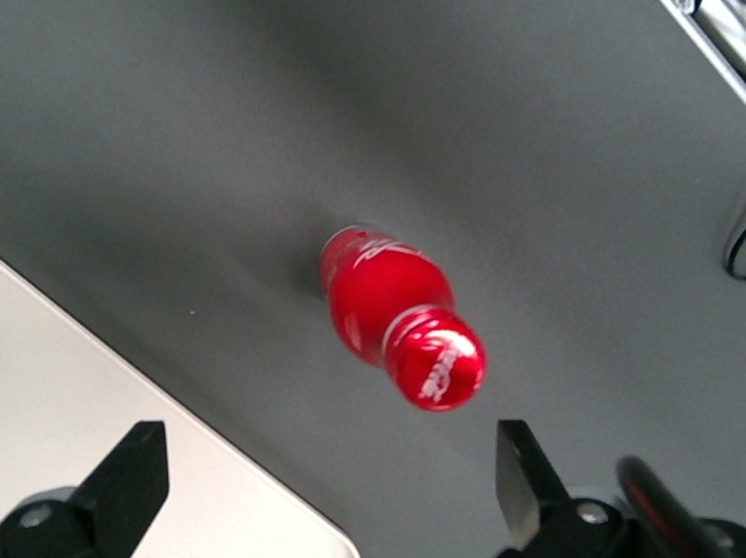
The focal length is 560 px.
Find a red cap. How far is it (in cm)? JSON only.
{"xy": [433, 354], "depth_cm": 15.7}
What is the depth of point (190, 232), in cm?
31.9
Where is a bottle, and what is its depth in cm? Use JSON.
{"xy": [391, 299], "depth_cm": 19.8}
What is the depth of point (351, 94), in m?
0.326
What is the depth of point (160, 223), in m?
0.317
